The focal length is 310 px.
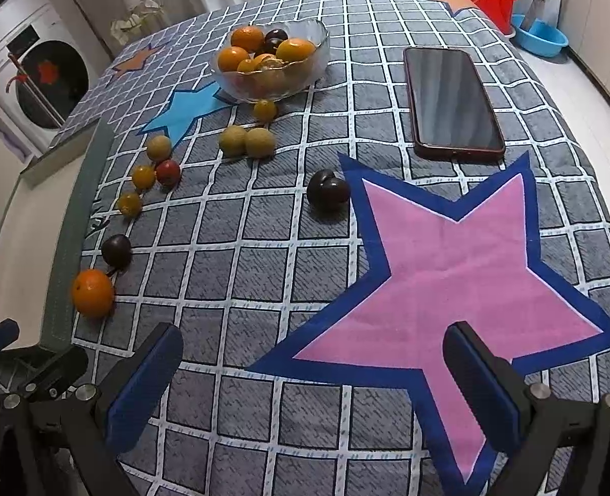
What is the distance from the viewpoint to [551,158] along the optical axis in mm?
183

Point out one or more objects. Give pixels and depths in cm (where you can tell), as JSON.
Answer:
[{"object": "red fruit", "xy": [167, 171], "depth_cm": 24.3}, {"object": "glass bowl", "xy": [316, 59]}, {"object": "phone", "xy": [453, 102], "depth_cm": 22.3}, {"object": "white tray", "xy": [24, 215]}, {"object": "dark plum", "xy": [116, 249], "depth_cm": 21.7}, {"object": "large orange", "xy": [92, 292], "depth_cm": 19.2}]

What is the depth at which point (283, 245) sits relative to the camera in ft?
0.669

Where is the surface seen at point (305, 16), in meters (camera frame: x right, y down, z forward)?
(-0.001, -0.355, 0.380)

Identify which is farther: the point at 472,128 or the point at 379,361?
the point at 472,128

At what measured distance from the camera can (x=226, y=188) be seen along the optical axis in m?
0.236

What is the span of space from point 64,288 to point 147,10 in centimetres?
160.4

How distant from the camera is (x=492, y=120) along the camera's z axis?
0.206m

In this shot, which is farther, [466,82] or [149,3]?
[149,3]

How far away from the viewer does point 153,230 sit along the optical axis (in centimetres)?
23.8

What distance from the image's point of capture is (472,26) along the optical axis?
11.38 inches

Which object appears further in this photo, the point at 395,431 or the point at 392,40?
the point at 392,40

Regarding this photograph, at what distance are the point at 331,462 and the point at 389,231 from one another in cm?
14.2

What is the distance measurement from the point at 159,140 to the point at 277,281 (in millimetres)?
187

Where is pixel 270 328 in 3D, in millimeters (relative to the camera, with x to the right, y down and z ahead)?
(-21, 48, 180)

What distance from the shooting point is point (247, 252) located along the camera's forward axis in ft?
0.678

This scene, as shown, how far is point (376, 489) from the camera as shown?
12.4cm

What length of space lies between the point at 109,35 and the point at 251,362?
7.415 feet
